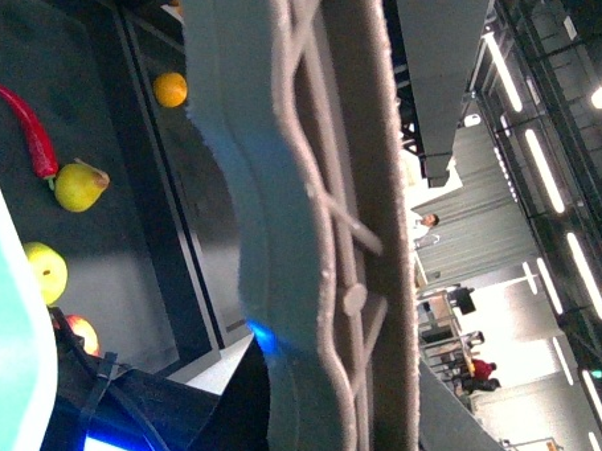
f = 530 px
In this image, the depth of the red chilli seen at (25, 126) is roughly 0.707 m.
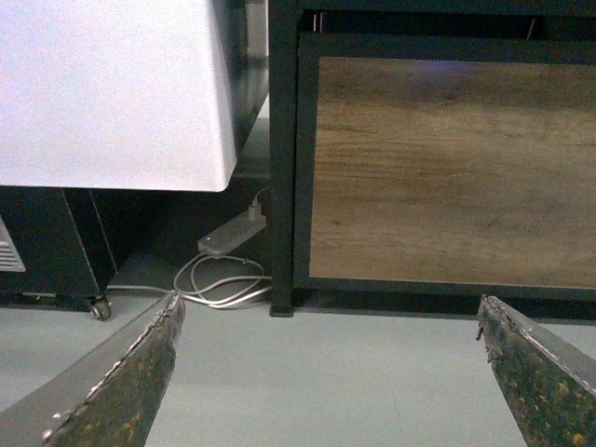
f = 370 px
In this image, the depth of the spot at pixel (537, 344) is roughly 0.078 m.
